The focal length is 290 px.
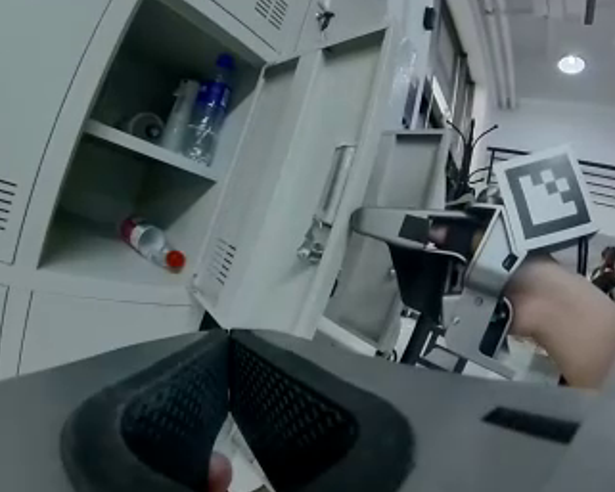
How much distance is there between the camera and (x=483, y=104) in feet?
18.571

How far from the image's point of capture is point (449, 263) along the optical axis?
0.872 ft

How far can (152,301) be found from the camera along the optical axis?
1.364ft

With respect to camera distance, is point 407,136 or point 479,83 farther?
point 479,83

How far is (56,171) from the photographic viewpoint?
24.6cm

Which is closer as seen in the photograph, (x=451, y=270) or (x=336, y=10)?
(x=451, y=270)

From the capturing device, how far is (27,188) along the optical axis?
0.226m

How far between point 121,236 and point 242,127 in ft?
1.201

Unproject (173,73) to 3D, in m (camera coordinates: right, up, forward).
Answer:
(-0.304, 0.407, 0.550)

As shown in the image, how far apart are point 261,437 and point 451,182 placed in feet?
6.232

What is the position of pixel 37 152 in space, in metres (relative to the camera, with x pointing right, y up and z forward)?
(-0.300, 0.096, 0.221)

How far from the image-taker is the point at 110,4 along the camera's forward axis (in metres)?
0.216

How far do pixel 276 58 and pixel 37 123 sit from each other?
1.332 ft

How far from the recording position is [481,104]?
221.84 inches

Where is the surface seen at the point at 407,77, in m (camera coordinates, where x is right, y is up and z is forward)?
(0.443, 0.666, 1.081)

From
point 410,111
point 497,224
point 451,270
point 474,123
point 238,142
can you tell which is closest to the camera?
point 497,224

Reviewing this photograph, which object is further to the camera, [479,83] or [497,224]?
[479,83]

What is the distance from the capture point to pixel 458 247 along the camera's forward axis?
0.718 feet

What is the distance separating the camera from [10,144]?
0.194m

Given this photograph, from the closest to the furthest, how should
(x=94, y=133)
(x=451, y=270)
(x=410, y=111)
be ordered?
1. (x=451, y=270)
2. (x=94, y=133)
3. (x=410, y=111)

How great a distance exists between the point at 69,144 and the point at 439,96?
4468 millimetres

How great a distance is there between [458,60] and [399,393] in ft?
20.574

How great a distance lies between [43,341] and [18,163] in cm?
25.2
